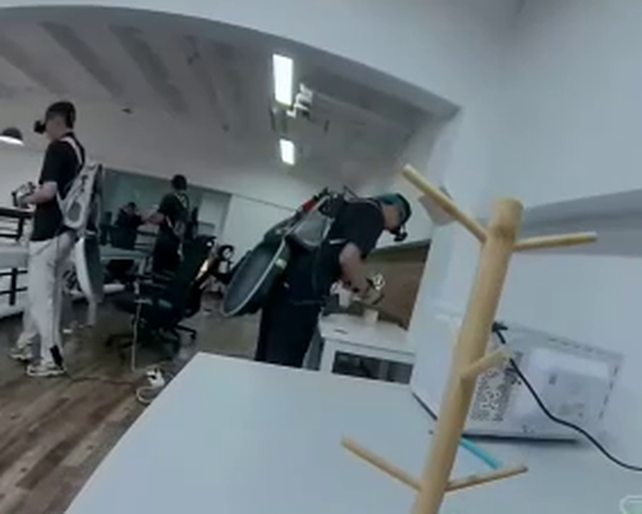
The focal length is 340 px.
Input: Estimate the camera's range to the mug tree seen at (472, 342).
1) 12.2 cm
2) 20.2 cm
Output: 2)
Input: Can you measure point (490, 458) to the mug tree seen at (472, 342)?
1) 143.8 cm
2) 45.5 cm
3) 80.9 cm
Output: 2)
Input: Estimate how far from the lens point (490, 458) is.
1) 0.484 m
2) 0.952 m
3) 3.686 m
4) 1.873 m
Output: 1)
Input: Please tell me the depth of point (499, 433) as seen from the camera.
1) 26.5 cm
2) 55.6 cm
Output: 2)
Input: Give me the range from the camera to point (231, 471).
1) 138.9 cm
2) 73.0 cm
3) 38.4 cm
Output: 3)
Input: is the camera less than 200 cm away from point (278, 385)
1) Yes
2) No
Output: 1)
